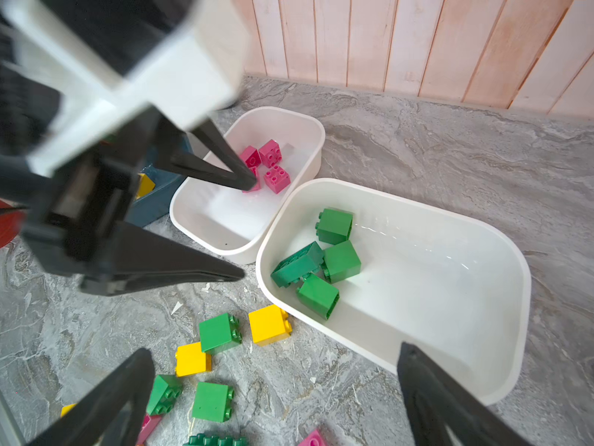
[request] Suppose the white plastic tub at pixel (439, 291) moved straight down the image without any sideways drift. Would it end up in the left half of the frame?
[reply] No
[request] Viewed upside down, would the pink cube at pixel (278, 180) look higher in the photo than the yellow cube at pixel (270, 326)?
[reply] No
